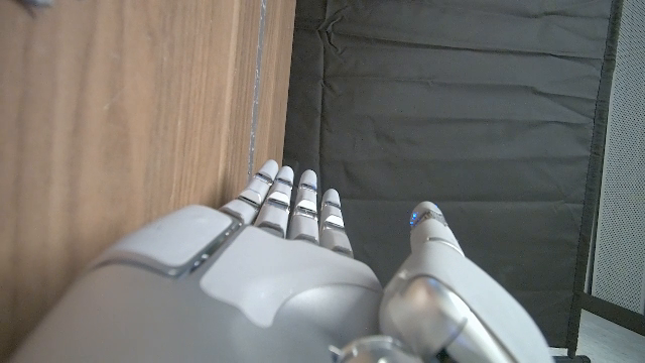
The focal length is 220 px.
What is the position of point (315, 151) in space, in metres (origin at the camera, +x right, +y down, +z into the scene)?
(-0.027, -0.090, 0.576)

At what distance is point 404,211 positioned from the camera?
58.8cm

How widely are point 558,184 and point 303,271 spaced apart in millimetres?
837

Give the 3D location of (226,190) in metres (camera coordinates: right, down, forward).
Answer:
(-0.090, 0.001, 0.202)

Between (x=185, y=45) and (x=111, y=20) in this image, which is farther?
(x=185, y=45)

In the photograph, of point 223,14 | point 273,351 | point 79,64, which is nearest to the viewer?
point 273,351

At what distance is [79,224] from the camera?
3.00 inches

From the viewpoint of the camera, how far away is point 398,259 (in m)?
0.59

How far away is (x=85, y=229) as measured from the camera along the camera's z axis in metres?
0.08

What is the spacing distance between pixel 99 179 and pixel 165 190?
0.04 m

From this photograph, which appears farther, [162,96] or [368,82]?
[368,82]

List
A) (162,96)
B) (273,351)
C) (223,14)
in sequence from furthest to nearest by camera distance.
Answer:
(223,14) → (162,96) → (273,351)

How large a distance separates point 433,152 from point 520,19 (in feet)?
1.29

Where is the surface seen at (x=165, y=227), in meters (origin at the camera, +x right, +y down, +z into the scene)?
(-0.046, 0.010, 0.064)

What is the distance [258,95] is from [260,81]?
0.02 m

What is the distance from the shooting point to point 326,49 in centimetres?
57.0

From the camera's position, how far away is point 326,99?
1.883ft

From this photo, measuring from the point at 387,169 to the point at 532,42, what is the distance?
0.49 meters

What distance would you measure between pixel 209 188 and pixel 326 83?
482mm

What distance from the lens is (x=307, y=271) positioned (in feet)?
0.21

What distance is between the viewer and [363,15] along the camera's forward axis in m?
0.57

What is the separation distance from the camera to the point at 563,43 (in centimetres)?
59.3
